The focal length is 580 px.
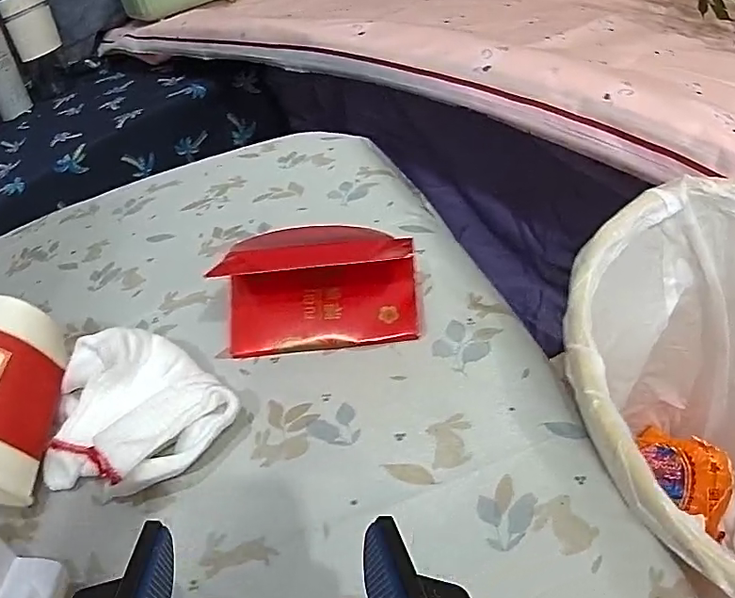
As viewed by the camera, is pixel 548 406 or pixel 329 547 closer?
pixel 329 547

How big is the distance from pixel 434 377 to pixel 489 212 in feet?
1.610

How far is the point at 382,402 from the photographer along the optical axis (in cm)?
24.1

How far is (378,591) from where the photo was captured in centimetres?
10.0

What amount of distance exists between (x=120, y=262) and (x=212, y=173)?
0.114 m

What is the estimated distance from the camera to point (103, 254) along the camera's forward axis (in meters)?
0.360

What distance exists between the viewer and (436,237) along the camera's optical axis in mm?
332

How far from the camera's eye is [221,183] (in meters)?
0.413

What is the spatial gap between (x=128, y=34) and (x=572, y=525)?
0.929m

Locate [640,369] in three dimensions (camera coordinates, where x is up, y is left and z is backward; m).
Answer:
(-0.040, -0.186, -0.364)

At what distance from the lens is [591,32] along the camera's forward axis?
20.83 inches

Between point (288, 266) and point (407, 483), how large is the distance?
10.0cm

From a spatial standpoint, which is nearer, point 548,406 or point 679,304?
point 548,406

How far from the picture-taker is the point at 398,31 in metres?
0.506

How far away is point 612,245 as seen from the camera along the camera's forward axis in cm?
27.8

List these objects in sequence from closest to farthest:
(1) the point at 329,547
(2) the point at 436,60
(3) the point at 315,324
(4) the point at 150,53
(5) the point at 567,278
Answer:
(1) the point at 329,547
(3) the point at 315,324
(2) the point at 436,60
(5) the point at 567,278
(4) the point at 150,53

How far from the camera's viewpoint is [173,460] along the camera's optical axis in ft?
0.692

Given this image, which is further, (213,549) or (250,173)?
(250,173)

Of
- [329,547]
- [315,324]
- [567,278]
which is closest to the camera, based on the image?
[329,547]

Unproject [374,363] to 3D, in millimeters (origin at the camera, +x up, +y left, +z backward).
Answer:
(-29, -3, -259)

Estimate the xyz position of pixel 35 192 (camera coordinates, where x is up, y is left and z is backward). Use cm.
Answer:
(13.7, 37.4, -59.0)

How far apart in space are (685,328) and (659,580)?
0.770ft

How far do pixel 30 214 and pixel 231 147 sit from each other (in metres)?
0.301
